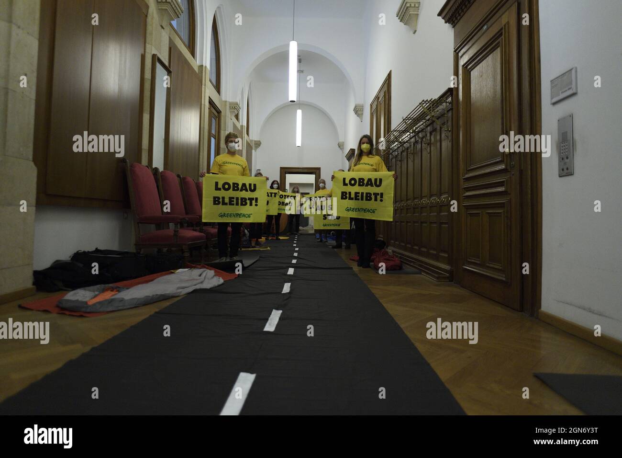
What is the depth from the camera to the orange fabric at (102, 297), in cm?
258.8
